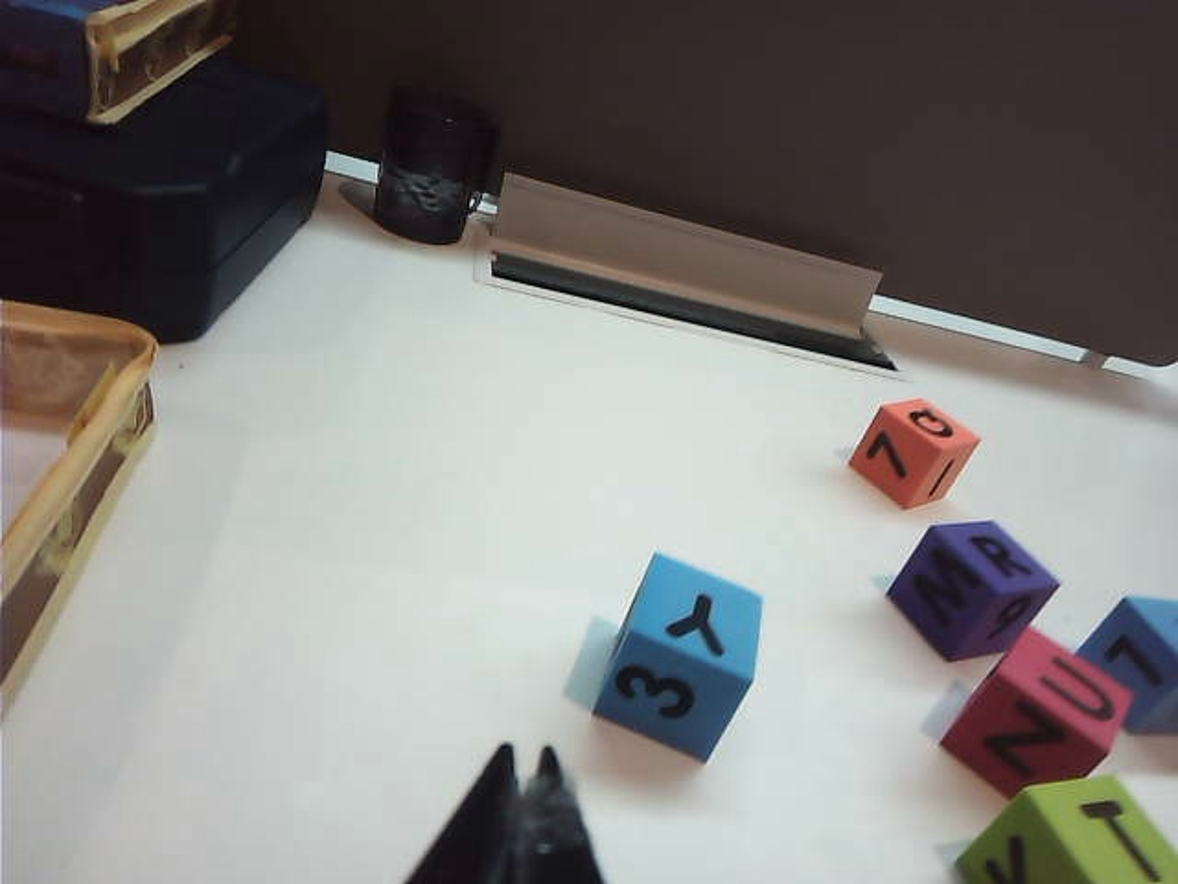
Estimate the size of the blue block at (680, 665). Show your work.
True size ≈ 6.9 cm
Endpoints: (651, 735), (719, 578)
Size in the image = √((719 - 651)² + (735 - 578)²) = 171 px
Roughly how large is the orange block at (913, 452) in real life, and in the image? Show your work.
True size ≈ 6.8 cm
Endpoints: (871, 424), (954, 479)
Size in the image = √((954 - 871)² + (479 - 424)²) = 100 px
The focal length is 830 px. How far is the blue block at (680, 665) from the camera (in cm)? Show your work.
Depth = focal length × true size / size in the image = 830 × 6.9 / 171 = 33.5 cm
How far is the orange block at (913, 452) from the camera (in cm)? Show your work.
Depth = focal length × true size / size in the image = 830 × 6.8 / 100 = 56.4 cm
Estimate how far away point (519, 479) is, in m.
0.454
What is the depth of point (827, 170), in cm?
77.3
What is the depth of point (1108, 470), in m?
0.713
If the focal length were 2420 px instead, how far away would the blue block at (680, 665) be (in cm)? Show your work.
Depth = focal length × true size / size in the image = 2420 × 6.9 / 171 = 97.6 cm
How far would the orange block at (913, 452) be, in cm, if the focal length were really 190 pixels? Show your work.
Depth = focal length × true size / size in the image = 190 × 6.8 / 100 = 12.9 cm
